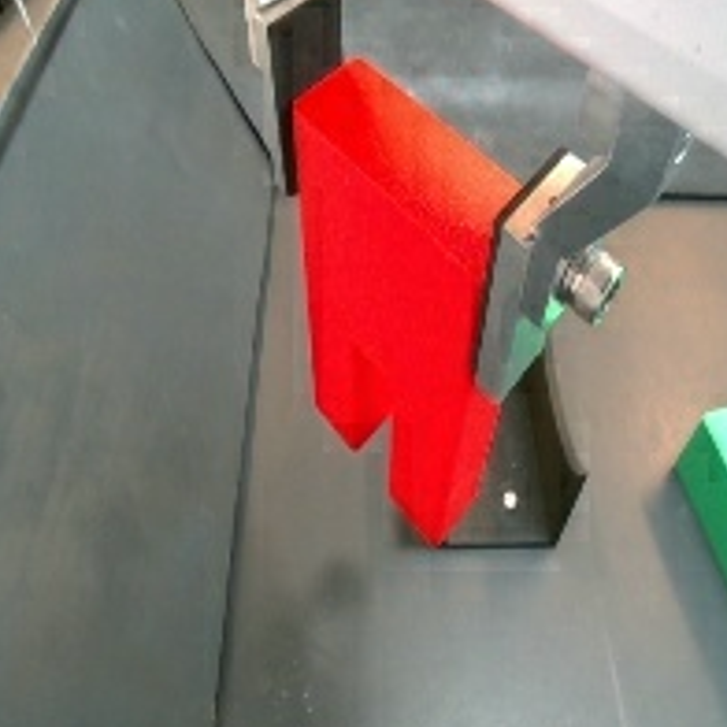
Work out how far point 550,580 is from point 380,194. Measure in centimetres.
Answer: About 31.7 centimetres.
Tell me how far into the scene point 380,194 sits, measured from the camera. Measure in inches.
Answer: About 5.4 inches.
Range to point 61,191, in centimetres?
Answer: About 39.0 centimetres.
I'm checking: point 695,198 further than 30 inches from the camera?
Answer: No.
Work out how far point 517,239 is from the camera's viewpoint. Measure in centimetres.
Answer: About 10.9 centimetres.
